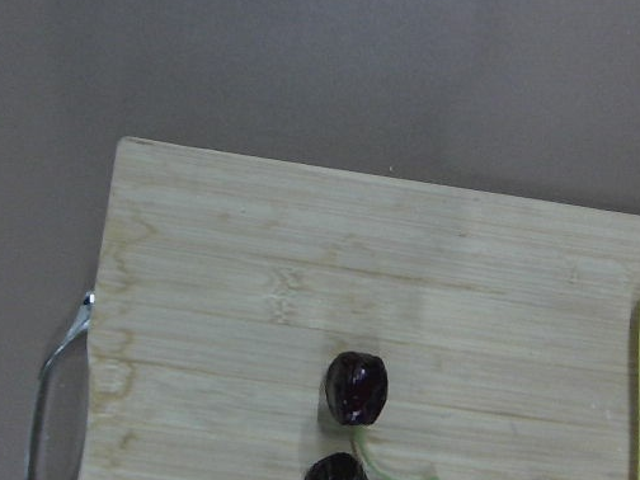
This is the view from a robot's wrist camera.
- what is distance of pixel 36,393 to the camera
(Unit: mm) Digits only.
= 240
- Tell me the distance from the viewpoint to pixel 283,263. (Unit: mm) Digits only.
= 230
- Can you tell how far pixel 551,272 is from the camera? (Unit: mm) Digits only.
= 237
